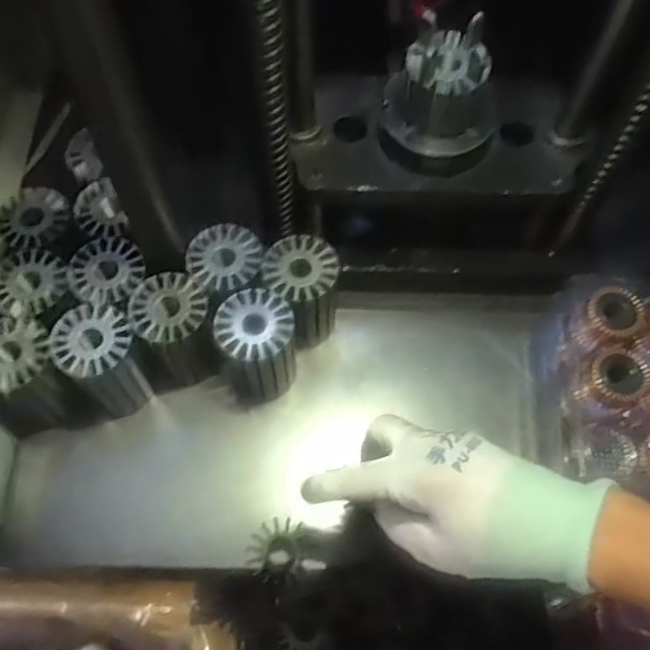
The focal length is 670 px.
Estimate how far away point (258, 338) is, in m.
0.456
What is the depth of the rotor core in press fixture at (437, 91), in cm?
43.6
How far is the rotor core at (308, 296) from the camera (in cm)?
49.5
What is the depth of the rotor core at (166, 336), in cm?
48.6
